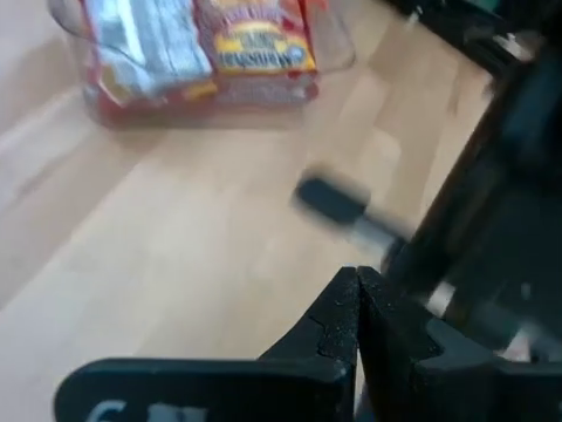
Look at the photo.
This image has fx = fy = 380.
In terms of depth, which comes first from the camera: the point at (151, 156) or the point at (0, 305)?
[a] the point at (151, 156)
[b] the point at (0, 305)
b
In terms of depth, which comes first from the camera: the point at (131, 68) or the point at (299, 108)?
[a] the point at (131, 68)
[b] the point at (299, 108)
a
In terms of depth, which comes first from the camera: the point at (79, 210) or the point at (266, 68)?
[a] the point at (79, 210)
[b] the point at (266, 68)
a
So how far away from us is the point at (165, 84) in this picture?
[a] 337 mm
[b] 218 mm
[c] 91 mm
[d] 141 mm
a
Not the pixel distance, the real one: how far is the point at (131, 68) from the point at (299, 108)?
[a] 104 mm
[b] 55 mm
[c] 29 mm
[d] 196 mm
d
